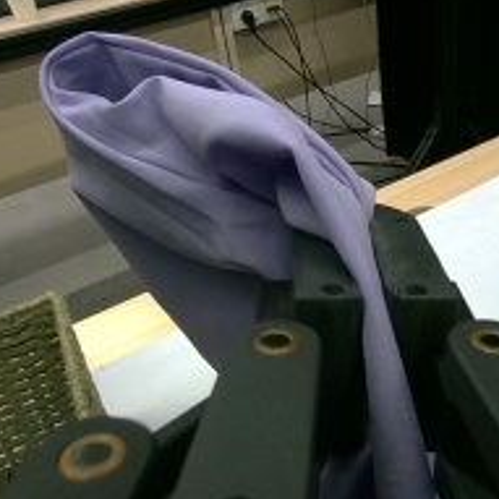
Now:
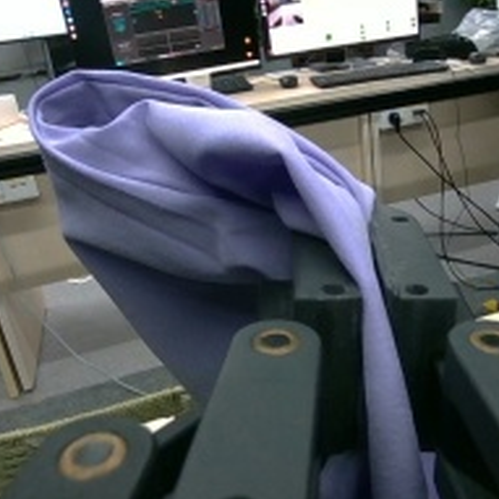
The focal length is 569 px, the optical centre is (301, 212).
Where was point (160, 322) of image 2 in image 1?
moved
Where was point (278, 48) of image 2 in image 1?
out of view
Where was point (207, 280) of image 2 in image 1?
moved
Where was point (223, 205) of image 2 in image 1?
moved
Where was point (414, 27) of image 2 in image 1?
out of view
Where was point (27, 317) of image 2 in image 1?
out of view
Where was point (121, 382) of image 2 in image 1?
out of view
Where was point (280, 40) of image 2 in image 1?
out of view
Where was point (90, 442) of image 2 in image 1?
on the gripper
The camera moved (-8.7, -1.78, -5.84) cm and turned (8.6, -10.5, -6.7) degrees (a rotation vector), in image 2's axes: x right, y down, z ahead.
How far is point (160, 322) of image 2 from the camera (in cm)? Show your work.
In image 1: it moved, so can't triangulate
Depth by eye: about 14.1 cm
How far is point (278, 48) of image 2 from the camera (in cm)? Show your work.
In image 1: out of view, so can't triangulate
Depth by eye: about 206.5 cm
